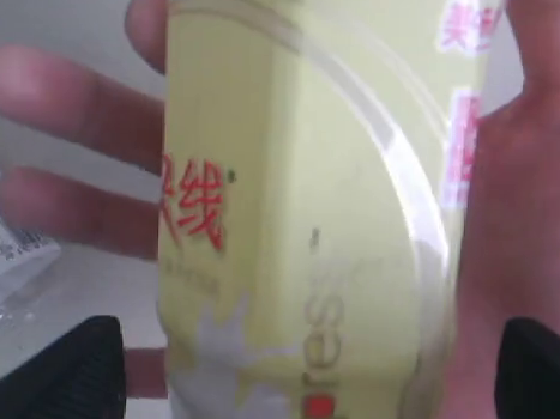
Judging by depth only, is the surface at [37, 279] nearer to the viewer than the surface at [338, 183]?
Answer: No.
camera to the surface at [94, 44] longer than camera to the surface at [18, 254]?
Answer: Yes.
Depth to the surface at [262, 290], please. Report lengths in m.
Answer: 0.083 m.
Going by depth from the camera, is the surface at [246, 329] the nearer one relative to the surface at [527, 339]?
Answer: Yes.
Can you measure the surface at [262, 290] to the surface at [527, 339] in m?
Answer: 0.053 m.
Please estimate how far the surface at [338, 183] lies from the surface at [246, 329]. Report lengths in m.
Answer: 0.025 m.
